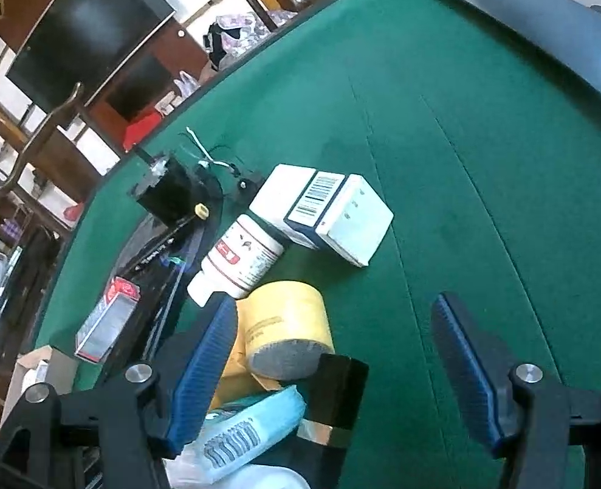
1. Which of these is closer to the viewer: the surface at [70, 323] or the surface at [362, 412]?
Closer: the surface at [362, 412]
2. what is distance of the surface at [547, 387] to the camera
(Unit: millimeters) No need to be exact.
Somewhere near 64 mm.
3. Which one is closer to the lens, the surface at [212, 331] or the surface at [107, 70], in this image?
Should be the surface at [212, 331].
4. what is distance of the surface at [101, 109] to the camera
(Unit: millimeters) No need to be exact.
2182 mm, roughly.
5. Give me the direct distance from the surface at [547, 387] to the surface at [362, 412]. (Unit: millimeters) No need to be exact.
Approximately 96 mm.
6. Along the viewing direction, how far away is the surface at [74, 246] in millimeters? No need to be exact.
It's about 653 mm away.
7. how far is the surface at [212, 331] from the surface at [101, 109] in real life
(Unit: millimeters) No need to be exact.
I get 2643 mm.
